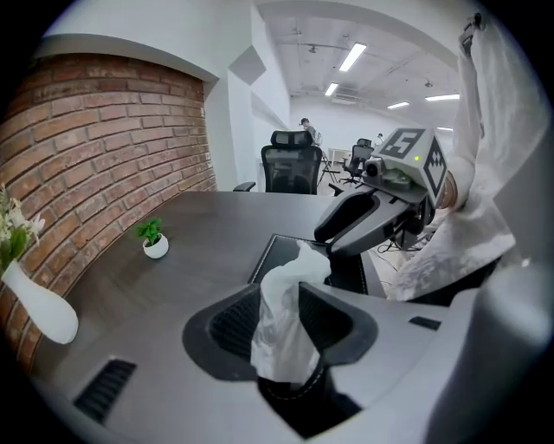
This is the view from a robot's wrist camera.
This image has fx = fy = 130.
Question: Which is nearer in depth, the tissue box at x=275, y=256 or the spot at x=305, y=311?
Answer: Closer: the spot at x=305, y=311

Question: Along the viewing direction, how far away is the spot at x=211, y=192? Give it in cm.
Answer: That's 60.7 centimeters.

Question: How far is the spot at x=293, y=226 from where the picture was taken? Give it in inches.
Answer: Maybe 14.4 inches.

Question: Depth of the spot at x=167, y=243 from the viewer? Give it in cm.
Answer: It's about 27.4 centimeters away.

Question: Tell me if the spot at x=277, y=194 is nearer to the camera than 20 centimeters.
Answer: nope

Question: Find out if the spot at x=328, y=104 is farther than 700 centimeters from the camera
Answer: nope

